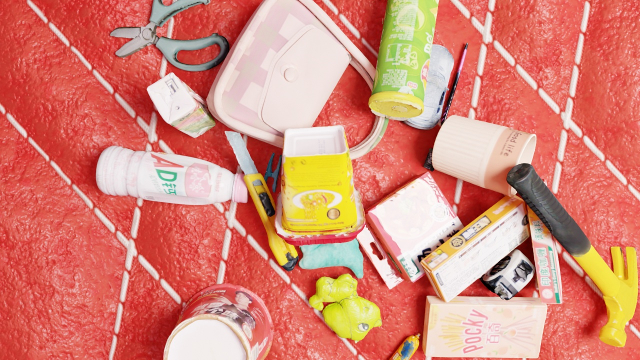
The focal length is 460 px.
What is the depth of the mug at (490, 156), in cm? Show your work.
Edges: (437, 134), (531, 162)
Physical span: about 12.9 cm
Span in the image = sqrt((531 - 437)^2 + (162 - 134)^2) = 98 px
Distance from the camera = focal length * physical span / span in the image = 460 * 12.9 / 98 = 60.6 cm
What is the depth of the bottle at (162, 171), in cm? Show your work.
Edges: (96, 167), (246, 189)
Physical span: about 20.8 cm
Span in the image = sqrt((246 - 96)^2 + (189 - 167)^2) = 152 px
Distance from the camera = focal length * physical span / span in the image = 460 * 20.8 / 152 = 62.9 cm
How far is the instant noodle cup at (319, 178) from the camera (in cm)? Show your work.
Edges: (319, 127), (319, 243)
Physical span: about 14.8 cm
Span in the image = 243 - 127 = 116 px
Distance from the camera = focal length * physical span / span in the image = 460 * 14.8 / 116 = 58.7 cm
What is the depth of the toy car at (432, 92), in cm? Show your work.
Edges: (447, 48), (417, 128)
Physical span: about 11.9 cm
Span in the image = sqrt((447 - 417)^2 + (128 - 48)^2) = 85 px
Distance from the camera = focal length * physical span / span in the image = 460 * 11.9 / 85 = 64.4 cm
